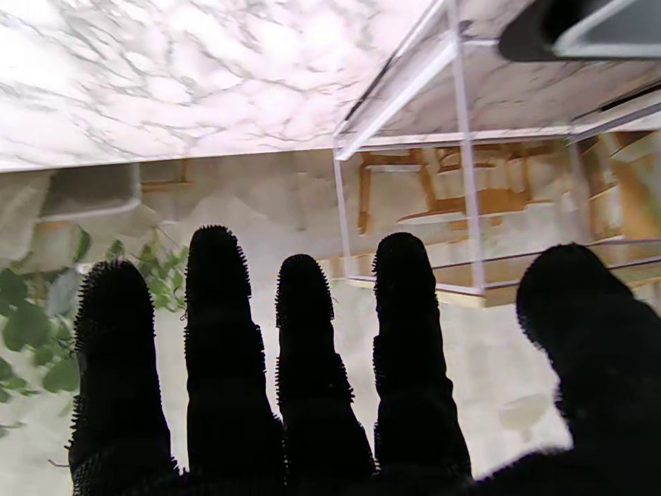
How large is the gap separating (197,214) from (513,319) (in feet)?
2.283

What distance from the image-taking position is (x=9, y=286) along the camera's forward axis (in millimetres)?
602

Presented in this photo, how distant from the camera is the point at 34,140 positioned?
0.349 metres

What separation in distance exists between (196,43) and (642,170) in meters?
1.287

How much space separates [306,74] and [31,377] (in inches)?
25.45

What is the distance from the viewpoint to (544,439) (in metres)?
0.803

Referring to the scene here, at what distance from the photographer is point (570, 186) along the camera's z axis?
3.119 ft

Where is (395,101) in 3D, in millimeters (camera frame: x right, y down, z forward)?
(51, -115, 298)

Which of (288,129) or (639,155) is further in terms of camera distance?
(639,155)

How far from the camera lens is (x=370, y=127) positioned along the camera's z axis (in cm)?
35.0

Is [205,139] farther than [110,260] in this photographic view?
No

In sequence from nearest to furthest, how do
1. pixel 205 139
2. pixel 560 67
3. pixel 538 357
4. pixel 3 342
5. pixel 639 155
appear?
pixel 560 67
pixel 205 139
pixel 3 342
pixel 538 357
pixel 639 155

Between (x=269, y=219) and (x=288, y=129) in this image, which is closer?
(x=288, y=129)

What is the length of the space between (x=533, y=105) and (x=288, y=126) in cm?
29.3

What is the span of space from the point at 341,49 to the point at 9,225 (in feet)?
2.163

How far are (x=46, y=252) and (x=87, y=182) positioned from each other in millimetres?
138

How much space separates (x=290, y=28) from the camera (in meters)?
0.232

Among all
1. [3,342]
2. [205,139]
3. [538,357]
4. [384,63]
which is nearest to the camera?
[384,63]

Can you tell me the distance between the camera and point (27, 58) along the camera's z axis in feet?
0.735

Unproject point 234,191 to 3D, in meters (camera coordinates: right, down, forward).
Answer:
(-0.182, -0.106, 0.712)

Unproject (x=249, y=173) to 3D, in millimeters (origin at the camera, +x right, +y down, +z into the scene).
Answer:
(-156, -142, 724)

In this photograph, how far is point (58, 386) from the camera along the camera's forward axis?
0.597 m

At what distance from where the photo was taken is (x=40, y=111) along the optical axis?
0.967ft
